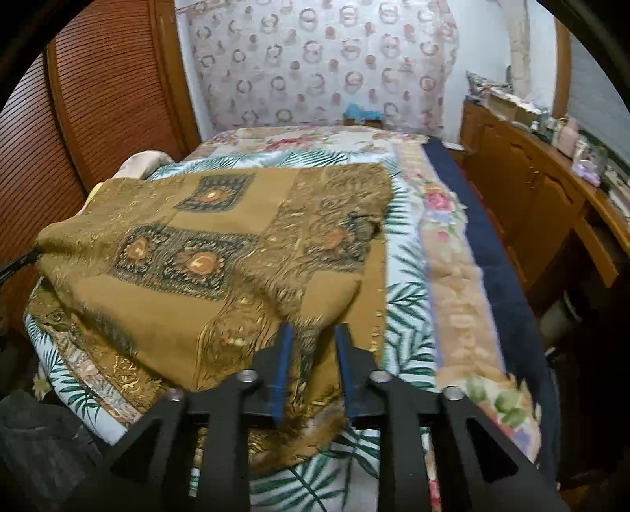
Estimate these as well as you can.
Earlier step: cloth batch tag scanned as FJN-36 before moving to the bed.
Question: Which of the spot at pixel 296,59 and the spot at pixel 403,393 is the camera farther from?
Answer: spot at pixel 296,59

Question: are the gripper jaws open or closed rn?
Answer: The gripper jaws are open.

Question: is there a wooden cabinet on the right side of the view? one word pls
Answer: Yes

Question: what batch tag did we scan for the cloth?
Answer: FJN-36

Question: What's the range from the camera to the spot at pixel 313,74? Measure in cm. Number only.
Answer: 160.6

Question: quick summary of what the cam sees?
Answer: A two-jaw gripper is over a bed with a gold patterned cloth lying on leaf-print and floral bedding, with a wooden cabinet to the right and a curtain at the back.

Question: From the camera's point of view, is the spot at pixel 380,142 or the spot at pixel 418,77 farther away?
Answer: spot at pixel 418,77

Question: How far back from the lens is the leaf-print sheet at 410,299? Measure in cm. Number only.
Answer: 21.2

